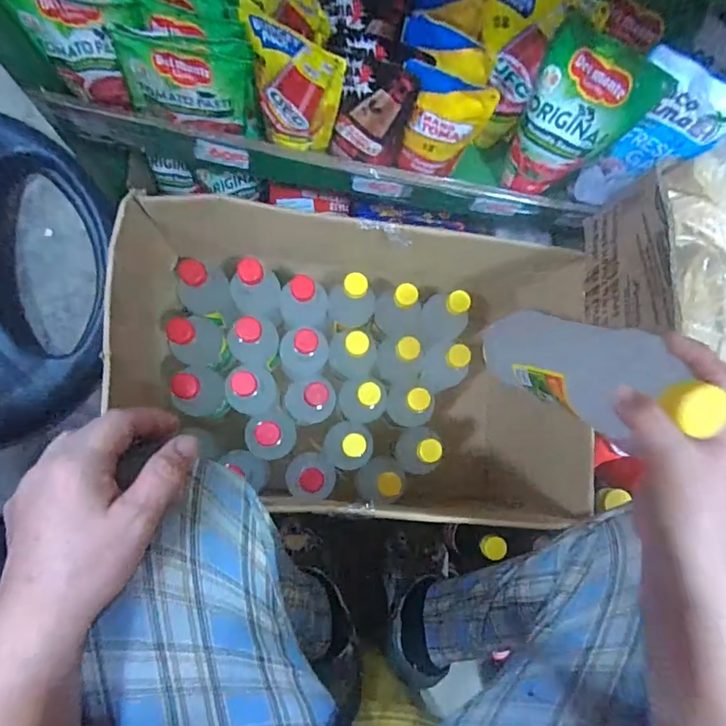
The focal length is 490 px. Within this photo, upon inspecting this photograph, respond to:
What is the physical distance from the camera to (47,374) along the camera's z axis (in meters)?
0.72

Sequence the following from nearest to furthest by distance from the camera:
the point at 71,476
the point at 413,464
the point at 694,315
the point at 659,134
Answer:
the point at 71,476, the point at 694,315, the point at 659,134, the point at 413,464

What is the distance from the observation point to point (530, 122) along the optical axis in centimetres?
45.3

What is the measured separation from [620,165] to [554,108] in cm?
9.4

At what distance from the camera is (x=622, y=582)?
35.2 cm

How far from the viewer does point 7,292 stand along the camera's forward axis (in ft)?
2.36

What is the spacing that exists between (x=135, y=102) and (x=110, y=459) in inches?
13.16

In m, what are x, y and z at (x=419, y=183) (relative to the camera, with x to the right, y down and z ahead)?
(0.057, -0.174, 0.503)

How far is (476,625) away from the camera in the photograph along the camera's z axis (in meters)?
0.52

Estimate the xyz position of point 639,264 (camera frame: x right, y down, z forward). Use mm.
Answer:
(234, -82, 417)

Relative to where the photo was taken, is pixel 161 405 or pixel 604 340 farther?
pixel 161 405

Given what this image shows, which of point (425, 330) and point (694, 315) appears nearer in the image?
point (694, 315)

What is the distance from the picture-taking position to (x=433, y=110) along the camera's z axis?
429 mm

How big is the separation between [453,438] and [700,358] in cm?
50.4

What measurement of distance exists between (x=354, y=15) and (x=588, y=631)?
1.688ft

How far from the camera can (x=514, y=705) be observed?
35.4 centimetres

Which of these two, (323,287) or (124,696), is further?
(323,287)

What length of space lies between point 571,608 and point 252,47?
20.03 inches

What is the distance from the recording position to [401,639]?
23.98 inches

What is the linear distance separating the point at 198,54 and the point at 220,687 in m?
0.45

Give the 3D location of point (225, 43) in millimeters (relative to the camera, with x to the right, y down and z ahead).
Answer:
(-103, -240, 406)

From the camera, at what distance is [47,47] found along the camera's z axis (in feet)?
1.38

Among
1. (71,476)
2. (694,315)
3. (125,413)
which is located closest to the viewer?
(71,476)
